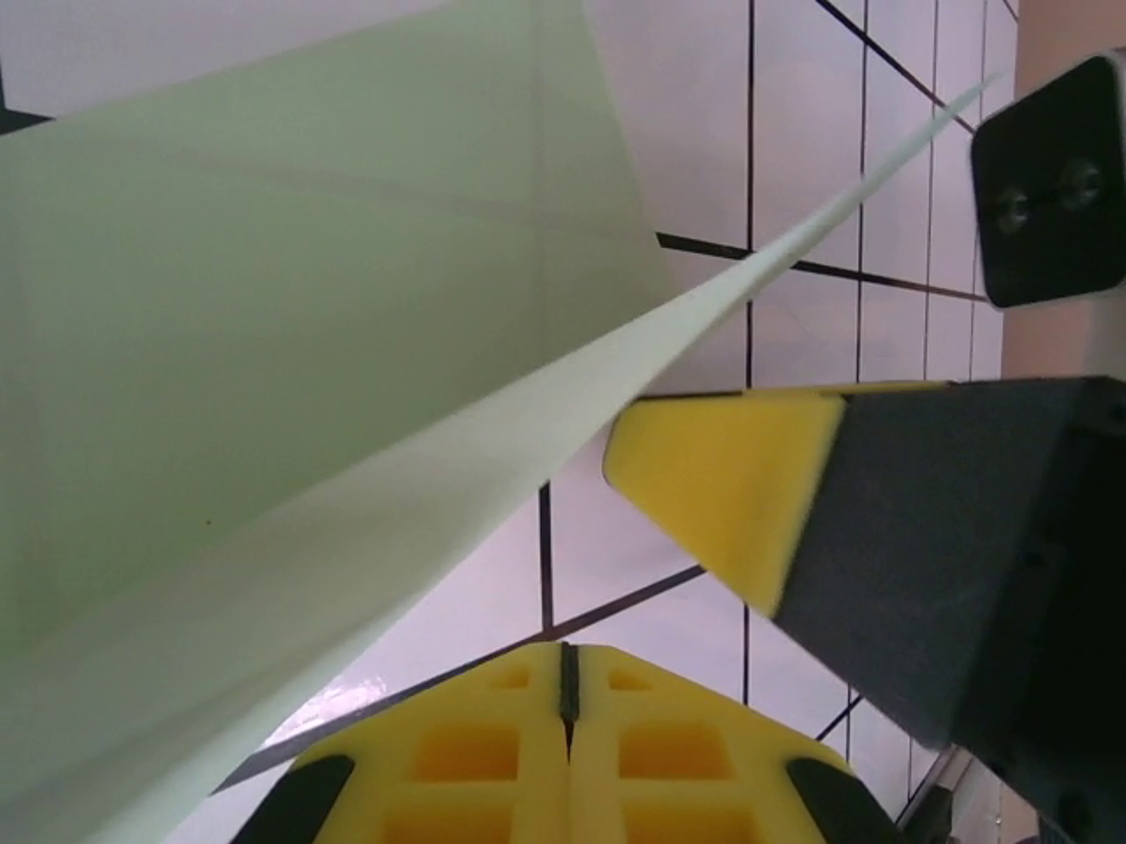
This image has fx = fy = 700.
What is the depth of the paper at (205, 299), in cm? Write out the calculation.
Actual span ≈ 9.5 cm
Edges: (45, 125), (451, 567)
Span in pixels = √((451 - 45)² + (567 - 125)²) = 600 px
Distance = focal length × actual span / span in pixels = 700 × 9.5 / 600 = 11.1 cm
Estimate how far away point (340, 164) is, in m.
0.124
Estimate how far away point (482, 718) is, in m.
0.072
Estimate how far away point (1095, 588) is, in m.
0.107
